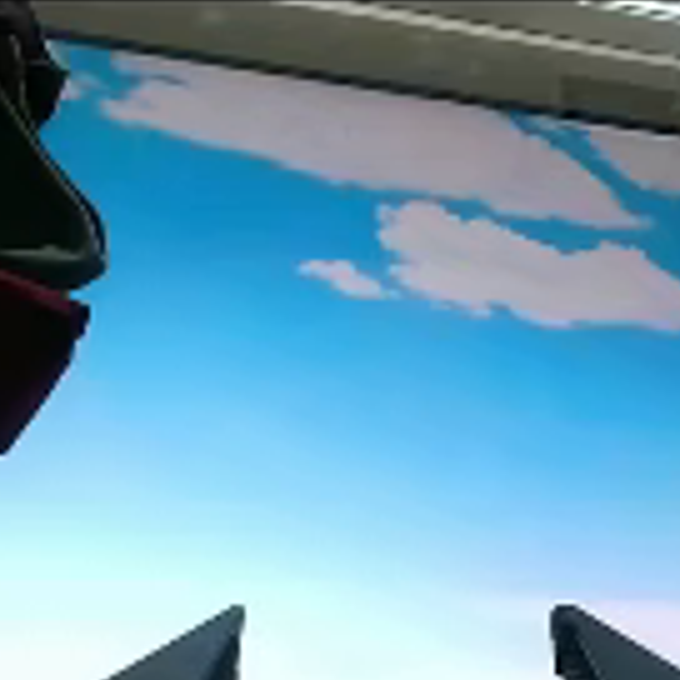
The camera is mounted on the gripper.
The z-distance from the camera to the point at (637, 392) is 71 centimeters.
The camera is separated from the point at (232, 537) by 62 centimeters.
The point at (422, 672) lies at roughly 60 centimeters from the camera.
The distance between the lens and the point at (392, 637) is 61 centimeters.
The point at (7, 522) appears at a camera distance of 61 centimeters.
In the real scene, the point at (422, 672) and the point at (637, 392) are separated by 23 centimeters, point to point.
